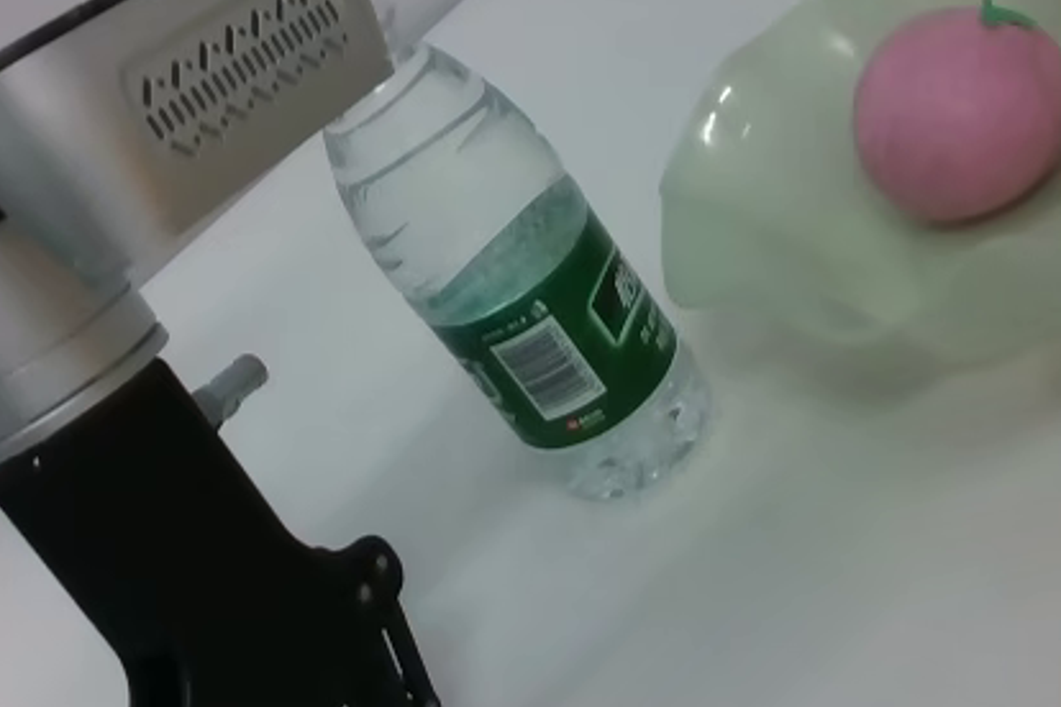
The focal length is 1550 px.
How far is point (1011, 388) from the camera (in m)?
0.421
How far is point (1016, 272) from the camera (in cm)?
44.9
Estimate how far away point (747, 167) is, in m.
0.506
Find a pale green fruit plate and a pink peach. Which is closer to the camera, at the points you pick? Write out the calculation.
Pale green fruit plate: pixel (772, 236), depth ~ 49.0 cm
Pink peach: pixel (970, 113), depth ~ 44.5 cm
Compare the depths: 44.5 < 49.0
Answer: pink peach
